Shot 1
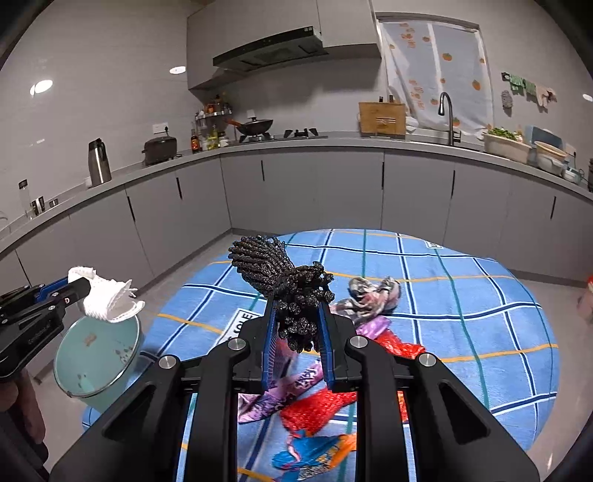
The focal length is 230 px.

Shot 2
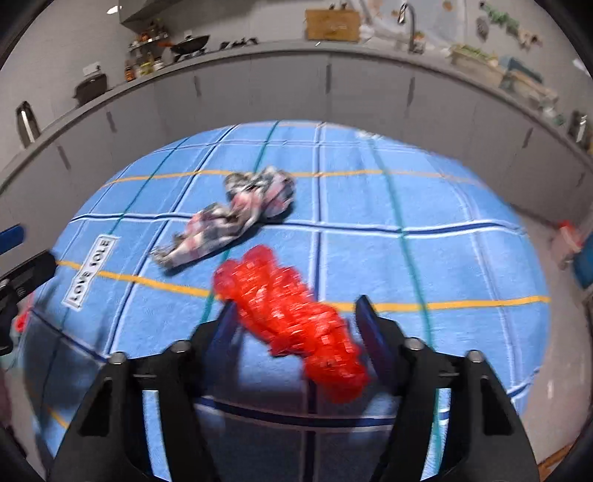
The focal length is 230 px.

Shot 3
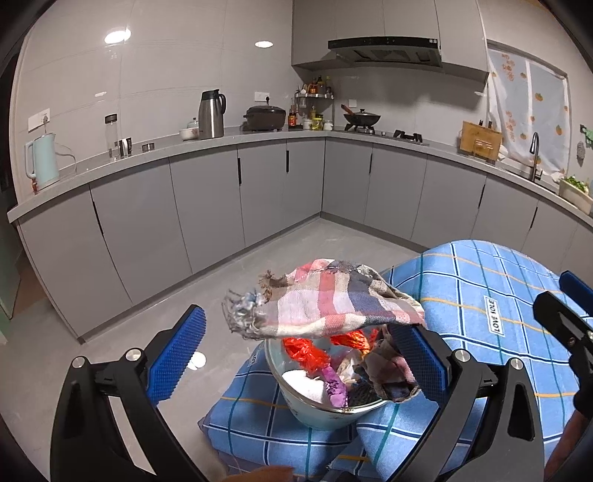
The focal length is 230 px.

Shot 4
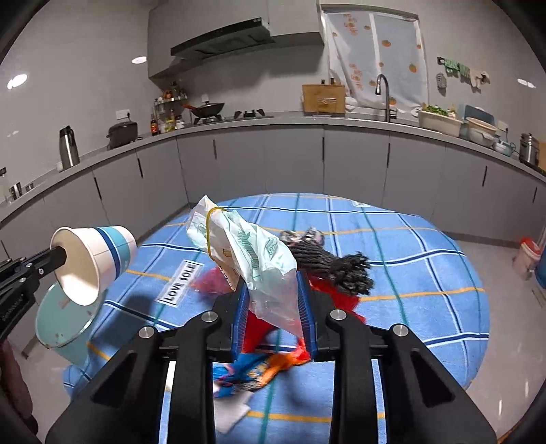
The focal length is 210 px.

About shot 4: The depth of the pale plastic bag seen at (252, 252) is 13 cm.
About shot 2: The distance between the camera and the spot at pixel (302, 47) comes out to 84 cm.
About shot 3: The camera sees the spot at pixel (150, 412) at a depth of 4 cm.
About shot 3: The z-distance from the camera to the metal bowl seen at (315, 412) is 22 cm.
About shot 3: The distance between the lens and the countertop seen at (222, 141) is 102 cm.
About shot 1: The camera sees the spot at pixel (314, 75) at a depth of 158 cm.
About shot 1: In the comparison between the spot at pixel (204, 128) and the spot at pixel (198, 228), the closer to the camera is the spot at pixel (198, 228).
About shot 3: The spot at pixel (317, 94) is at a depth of 190 cm.
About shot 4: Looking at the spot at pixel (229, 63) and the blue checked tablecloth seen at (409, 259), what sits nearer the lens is the blue checked tablecloth seen at (409, 259).
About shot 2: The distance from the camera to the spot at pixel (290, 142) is 32 cm.
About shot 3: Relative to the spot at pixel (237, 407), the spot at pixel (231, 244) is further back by 100 cm.
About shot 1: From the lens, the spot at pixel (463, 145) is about 124 cm away.
